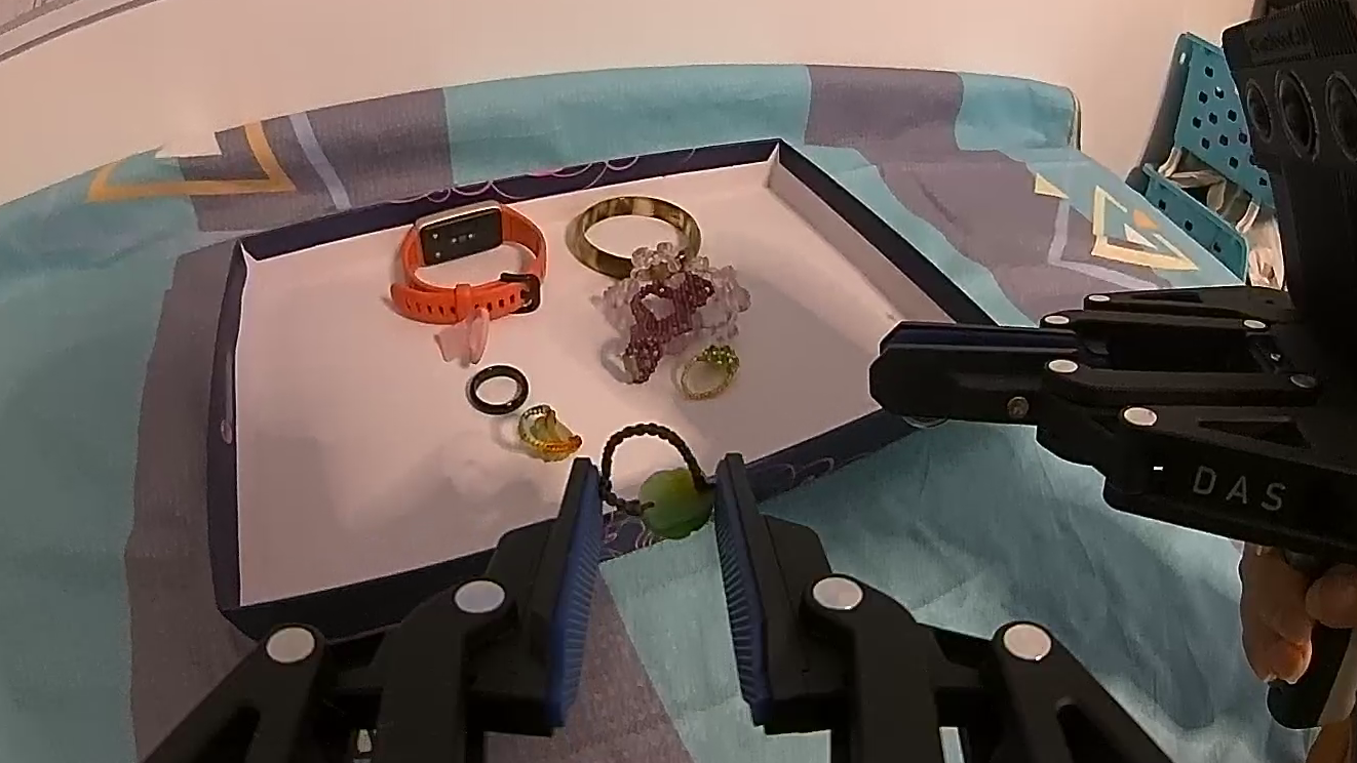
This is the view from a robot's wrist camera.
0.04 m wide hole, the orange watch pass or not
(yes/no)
No
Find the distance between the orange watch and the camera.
Around 0.282 m.
